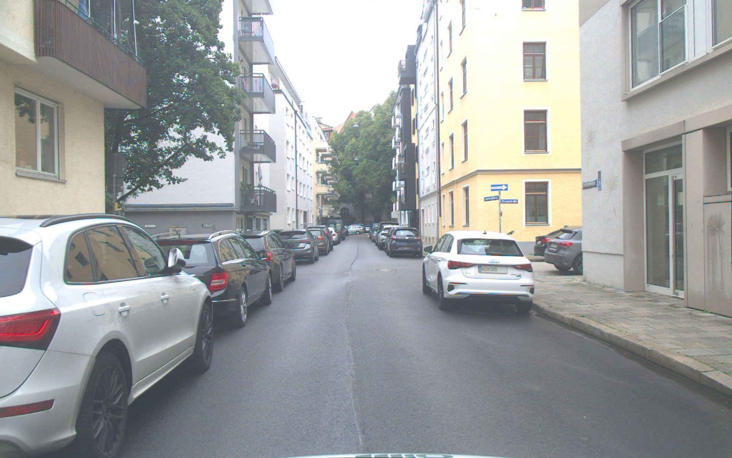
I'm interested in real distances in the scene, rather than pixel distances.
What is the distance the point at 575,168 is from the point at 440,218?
13820 millimetres

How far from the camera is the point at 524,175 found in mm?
29685

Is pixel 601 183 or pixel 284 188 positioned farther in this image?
pixel 284 188

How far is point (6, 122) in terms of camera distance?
10.4 m

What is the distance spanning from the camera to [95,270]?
417cm

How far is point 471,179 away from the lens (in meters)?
31.2

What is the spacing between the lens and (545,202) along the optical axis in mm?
29790

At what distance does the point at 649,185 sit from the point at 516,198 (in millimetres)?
16862

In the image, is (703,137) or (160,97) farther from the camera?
(160,97)

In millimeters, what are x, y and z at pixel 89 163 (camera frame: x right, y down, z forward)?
(-6308, -1316, 13726)

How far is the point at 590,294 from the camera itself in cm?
1271

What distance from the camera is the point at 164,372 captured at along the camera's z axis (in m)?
5.00

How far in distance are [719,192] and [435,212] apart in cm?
3547

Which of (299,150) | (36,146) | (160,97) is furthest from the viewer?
(299,150)

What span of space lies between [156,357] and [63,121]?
30.8ft

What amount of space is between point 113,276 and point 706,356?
20.3 feet

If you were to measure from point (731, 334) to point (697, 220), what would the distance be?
2.67 meters

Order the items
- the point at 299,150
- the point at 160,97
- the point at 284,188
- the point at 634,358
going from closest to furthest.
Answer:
the point at 634,358 < the point at 160,97 < the point at 284,188 < the point at 299,150

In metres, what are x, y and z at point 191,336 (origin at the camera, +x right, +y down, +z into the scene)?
(-1.74, 1.02, 5.94)

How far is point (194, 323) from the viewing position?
20.2 ft

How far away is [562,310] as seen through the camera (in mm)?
10854

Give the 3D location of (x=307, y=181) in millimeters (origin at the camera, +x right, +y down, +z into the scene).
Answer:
(-7410, -4758, 70506)

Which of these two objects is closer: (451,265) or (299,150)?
(451,265)
